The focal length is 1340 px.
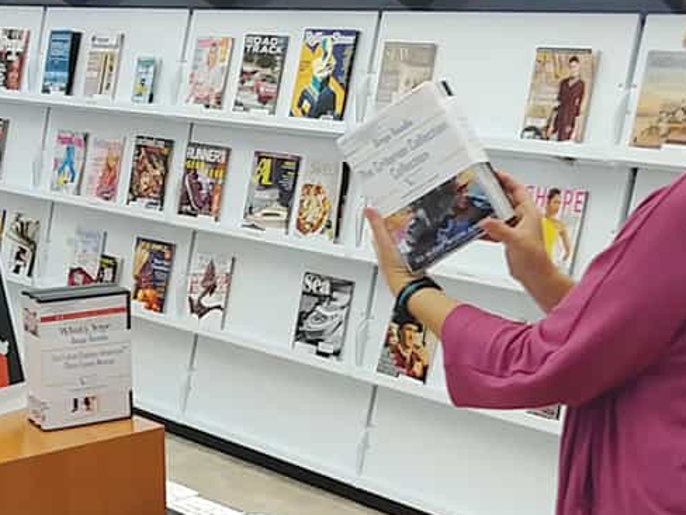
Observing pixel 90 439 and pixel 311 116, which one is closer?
pixel 90 439

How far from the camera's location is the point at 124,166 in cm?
490

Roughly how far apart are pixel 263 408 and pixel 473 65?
140 cm

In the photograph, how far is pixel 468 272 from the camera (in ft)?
12.1

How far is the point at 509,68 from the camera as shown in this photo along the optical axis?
3713mm

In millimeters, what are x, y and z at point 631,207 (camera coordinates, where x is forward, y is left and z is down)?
(3431, -731, -125)

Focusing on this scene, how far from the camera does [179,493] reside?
244 cm

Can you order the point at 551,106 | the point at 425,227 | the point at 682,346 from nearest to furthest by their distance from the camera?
the point at 682,346, the point at 425,227, the point at 551,106

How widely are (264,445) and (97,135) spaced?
1.43 m

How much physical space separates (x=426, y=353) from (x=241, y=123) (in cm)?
101

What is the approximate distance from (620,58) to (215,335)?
5.66ft

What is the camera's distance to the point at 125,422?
1.96 meters

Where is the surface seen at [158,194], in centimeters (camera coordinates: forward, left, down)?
(475, 66, -22)

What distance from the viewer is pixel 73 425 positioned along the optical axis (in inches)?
75.4

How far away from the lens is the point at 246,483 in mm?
4296

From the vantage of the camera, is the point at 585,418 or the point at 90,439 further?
the point at 90,439

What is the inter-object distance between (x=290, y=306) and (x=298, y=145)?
0.52m

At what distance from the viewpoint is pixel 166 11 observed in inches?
187

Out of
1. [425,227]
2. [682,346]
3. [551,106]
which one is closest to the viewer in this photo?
[682,346]

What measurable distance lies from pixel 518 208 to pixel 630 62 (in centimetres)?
182

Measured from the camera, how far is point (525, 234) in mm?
1689

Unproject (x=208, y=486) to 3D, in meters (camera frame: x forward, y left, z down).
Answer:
(4.26, 0.43, 0.73)

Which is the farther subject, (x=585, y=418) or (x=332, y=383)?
(x=332, y=383)
